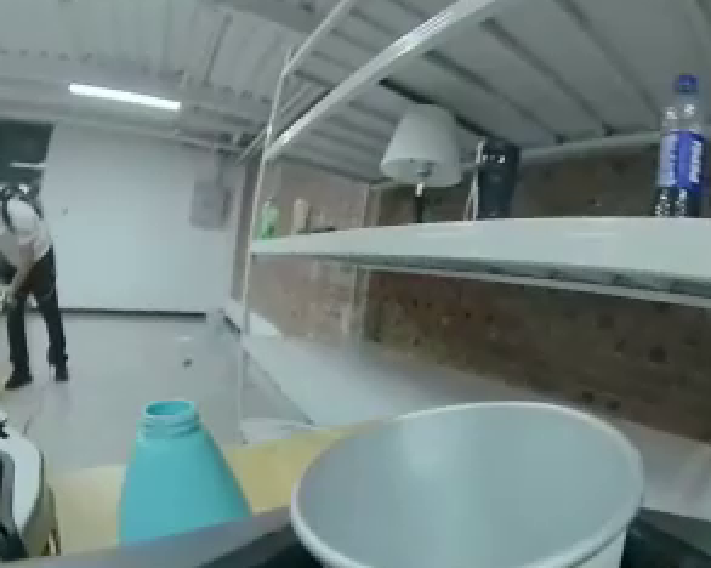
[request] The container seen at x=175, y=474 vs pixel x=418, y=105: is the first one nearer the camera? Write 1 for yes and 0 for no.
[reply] 1
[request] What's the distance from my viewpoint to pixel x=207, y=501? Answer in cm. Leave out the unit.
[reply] 14.5
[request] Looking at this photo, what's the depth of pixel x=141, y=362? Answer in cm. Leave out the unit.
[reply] 325.9
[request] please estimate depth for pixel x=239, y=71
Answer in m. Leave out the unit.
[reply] 3.750
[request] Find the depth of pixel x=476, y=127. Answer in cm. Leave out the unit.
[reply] 103.5
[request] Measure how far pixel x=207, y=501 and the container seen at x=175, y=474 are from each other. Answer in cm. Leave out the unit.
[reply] 1.7
